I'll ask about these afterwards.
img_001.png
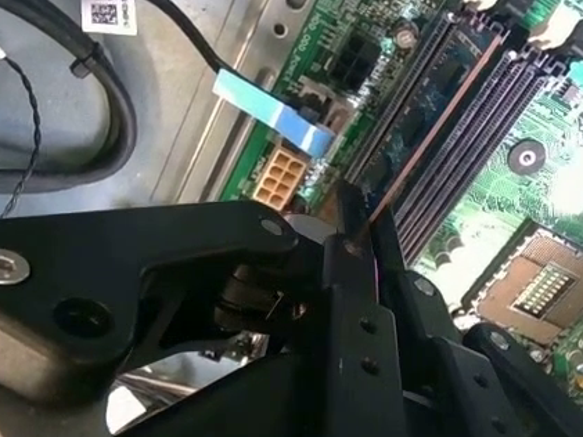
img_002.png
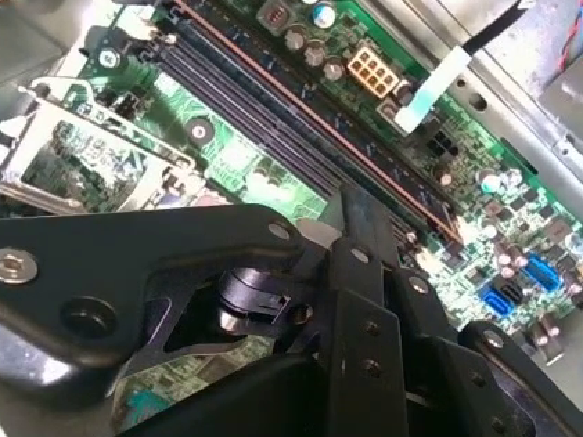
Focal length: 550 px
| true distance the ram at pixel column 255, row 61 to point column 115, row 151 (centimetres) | 8.3 |
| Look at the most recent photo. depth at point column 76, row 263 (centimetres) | 7.9 |
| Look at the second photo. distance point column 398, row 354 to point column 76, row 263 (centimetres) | 5.1 |
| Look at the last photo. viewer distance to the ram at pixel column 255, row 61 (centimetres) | 19.1 |
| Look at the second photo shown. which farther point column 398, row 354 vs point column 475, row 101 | point column 475, row 101 |
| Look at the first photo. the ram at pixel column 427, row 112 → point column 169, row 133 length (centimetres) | 8.5 |
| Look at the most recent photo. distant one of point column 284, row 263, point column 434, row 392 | point column 284, row 263 |
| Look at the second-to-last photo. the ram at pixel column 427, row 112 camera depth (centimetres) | 15.9 |
